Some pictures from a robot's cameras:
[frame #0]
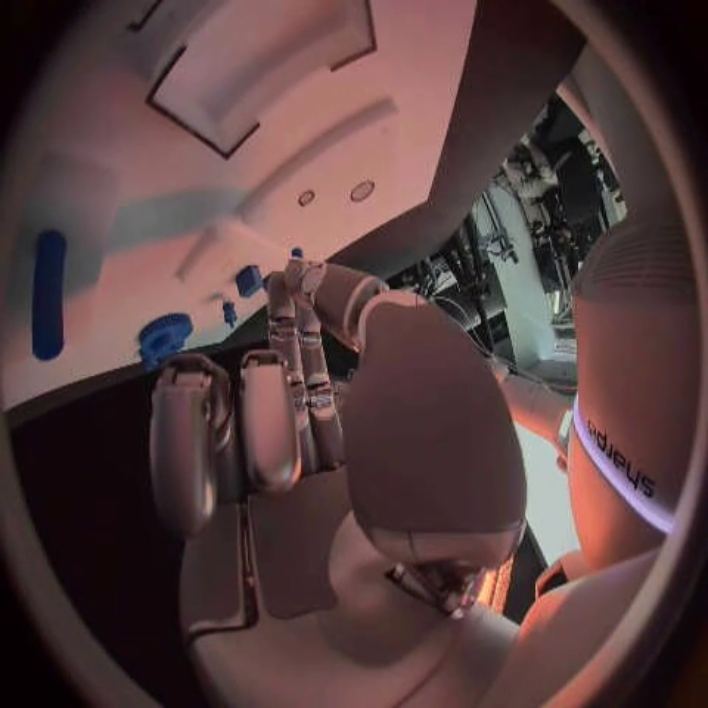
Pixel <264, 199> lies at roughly 104 mm from the camera.
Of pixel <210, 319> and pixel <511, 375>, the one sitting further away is pixel <511, 375>.
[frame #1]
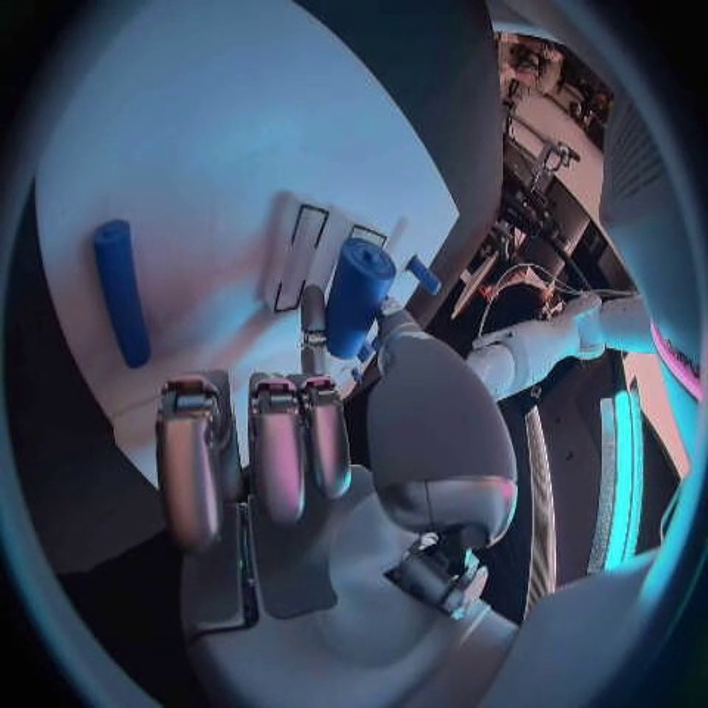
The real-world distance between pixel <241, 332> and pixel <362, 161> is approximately 115 mm.
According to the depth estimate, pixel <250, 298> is 109 mm from the camera.
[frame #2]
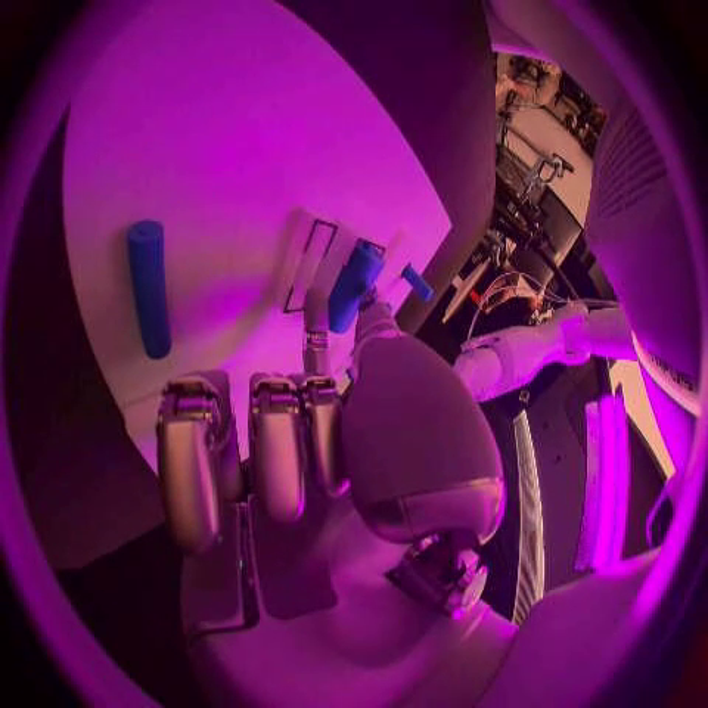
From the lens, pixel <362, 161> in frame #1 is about 98 mm away.
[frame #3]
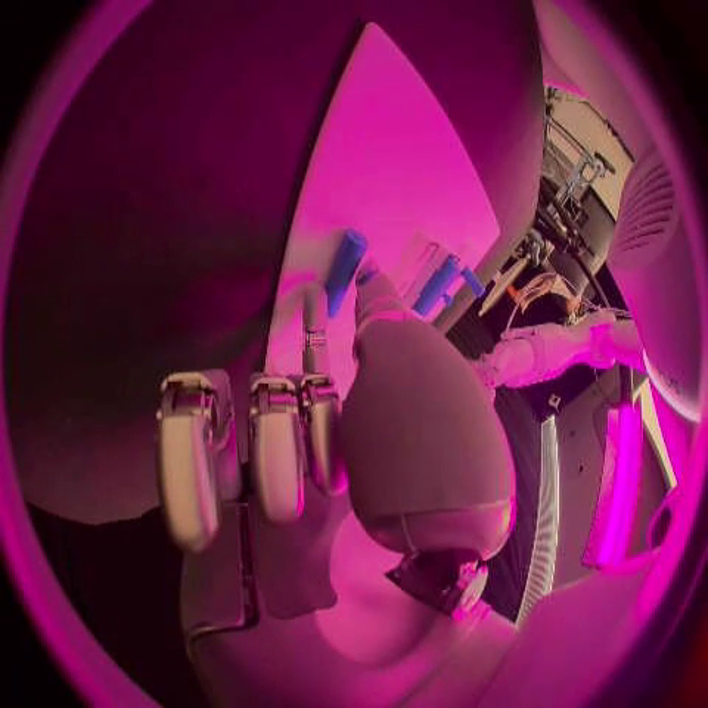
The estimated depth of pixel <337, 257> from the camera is 114 mm.
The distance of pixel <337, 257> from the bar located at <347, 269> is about 10 mm.
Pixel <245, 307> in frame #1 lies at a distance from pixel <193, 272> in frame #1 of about 39 mm.
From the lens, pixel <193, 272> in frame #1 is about 73 mm away.
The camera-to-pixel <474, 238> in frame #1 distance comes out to 418 mm.
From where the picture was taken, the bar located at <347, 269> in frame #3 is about 111 mm away.
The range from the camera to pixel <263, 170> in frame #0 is 88 mm.
